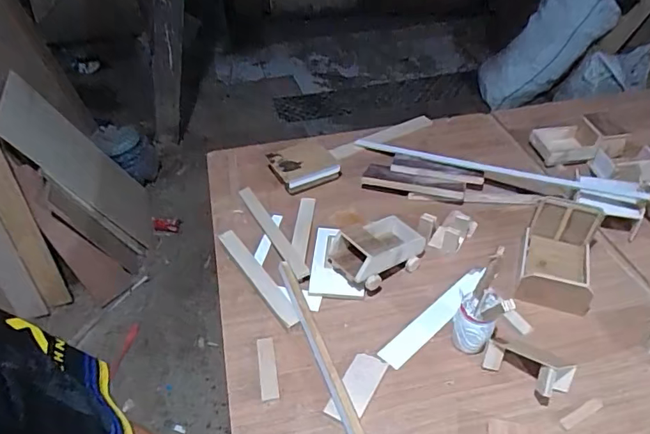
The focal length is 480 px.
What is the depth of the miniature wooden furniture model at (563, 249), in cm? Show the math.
Edges: (568, 200), (550, 308)
Real size: about 20.3 cm
Size in the image = sqrt((568 - 550)^2 + (308 - 200)^2) = 109 px
Depth = focal length * real size / size in the image = 480 * 20.3 / 109 = 89.4 cm
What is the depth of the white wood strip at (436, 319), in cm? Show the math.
Edges: (384, 361), (483, 269)
Real size: about 24.5 cm
Size in the image = sqrt((483 - 384)^2 + (361 - 269)^2) = 135 px
Depth = focal length * real size / size in the image = 480 * 24.5 / 135 = 87.1 cm
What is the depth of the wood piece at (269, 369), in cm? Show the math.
Edges: (264, 337), (270, 401)
Real size: about 10.4 cm
Size in the image = sqrt((270 - 264)^2 + (401 - 337)^2) = 64 px
Depth = focal length * real size / size in the image = 480 * 10.4 / 64 = 78.0 cm
